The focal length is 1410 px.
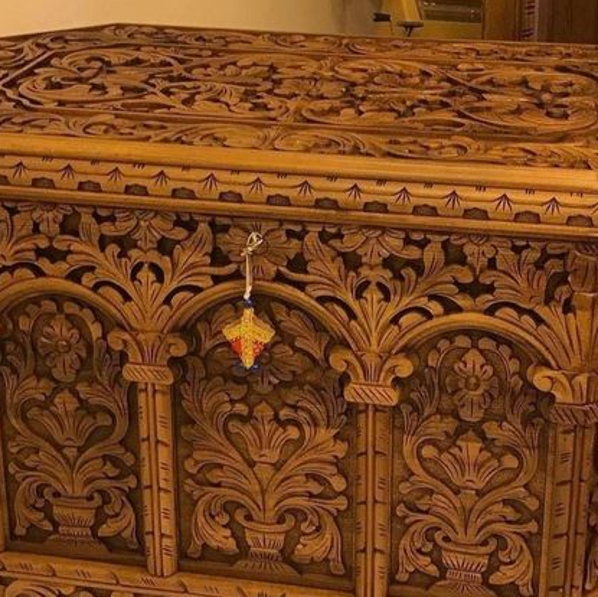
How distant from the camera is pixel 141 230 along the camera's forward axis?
1.21 m

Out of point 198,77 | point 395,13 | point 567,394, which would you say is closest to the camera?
point 567,394

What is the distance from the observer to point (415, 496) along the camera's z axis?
1.26 m

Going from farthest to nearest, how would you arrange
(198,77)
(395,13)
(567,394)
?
(395,13), (198,77), (567,394)

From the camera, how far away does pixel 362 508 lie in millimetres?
1268

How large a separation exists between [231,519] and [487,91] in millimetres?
484

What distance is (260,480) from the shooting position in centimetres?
129

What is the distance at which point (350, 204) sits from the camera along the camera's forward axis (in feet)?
3.77

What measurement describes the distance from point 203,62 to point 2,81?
0.21 metres

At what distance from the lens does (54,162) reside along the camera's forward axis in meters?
1.20

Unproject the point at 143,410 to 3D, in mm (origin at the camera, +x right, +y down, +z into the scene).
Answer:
(-141, 101, 1278)

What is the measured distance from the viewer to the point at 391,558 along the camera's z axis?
4.23ft

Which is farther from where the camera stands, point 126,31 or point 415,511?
point 126,31

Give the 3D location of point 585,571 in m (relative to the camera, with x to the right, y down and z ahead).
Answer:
(0.26, 0.25, 1.27)

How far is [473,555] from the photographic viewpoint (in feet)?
4.16

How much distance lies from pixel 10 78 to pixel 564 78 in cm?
55

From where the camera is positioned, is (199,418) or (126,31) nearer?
(199,418)

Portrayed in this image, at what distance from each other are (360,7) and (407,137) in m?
1.09

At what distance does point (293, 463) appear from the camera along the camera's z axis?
50.3 inches

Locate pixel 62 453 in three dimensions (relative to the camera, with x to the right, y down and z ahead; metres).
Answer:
(-0.22, 0.15, 1.32)

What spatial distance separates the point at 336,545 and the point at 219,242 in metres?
0.31

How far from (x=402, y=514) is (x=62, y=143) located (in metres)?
0.44

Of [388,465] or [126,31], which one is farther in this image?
[126,31]
